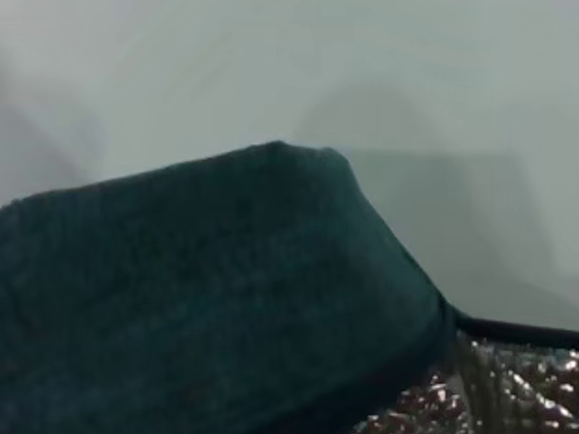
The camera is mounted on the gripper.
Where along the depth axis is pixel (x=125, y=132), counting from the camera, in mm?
about 390 millimeters

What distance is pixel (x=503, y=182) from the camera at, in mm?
about 355 millimeters

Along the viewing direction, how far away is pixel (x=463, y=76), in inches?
about 15 inches

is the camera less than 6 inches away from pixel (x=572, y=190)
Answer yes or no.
no

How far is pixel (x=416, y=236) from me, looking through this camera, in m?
about 0.36 meters

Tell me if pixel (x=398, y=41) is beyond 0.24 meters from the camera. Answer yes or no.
yes

